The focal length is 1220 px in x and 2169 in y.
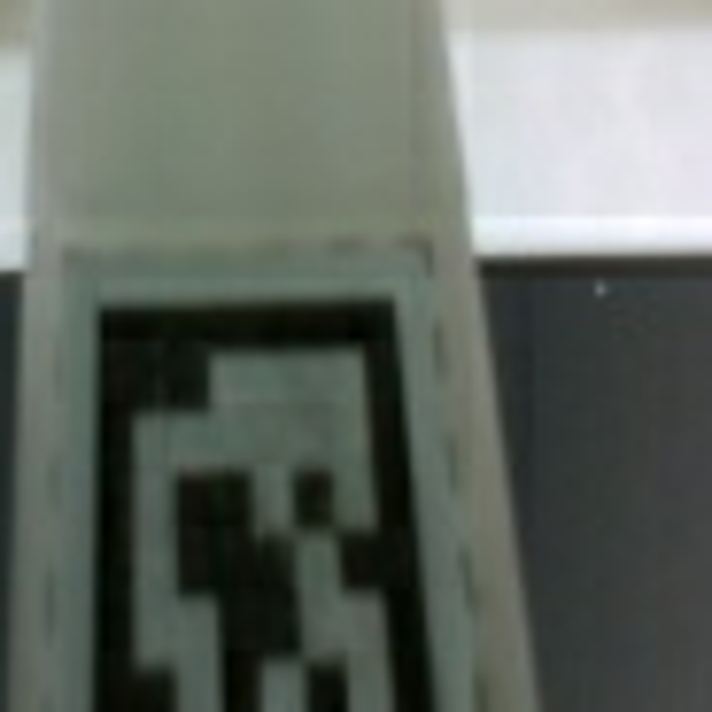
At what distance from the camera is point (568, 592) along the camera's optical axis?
229 millimetres

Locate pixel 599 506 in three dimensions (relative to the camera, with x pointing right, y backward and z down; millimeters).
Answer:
(41, -221, 14)

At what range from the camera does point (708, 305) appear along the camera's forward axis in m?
0.205

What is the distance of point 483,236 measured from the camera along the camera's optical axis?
0.513 feet

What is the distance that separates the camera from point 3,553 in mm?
215

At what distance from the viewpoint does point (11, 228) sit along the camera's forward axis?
151mm

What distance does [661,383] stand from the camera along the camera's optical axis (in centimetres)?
21.1

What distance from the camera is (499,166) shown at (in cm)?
15.2

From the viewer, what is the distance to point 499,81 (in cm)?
14.8

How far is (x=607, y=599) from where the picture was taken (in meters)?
0.231

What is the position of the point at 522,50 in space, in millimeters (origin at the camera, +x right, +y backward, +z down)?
(19, -146, -20)

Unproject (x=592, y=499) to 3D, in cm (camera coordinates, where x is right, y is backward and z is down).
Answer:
(4.0, -22.1, 1.4)
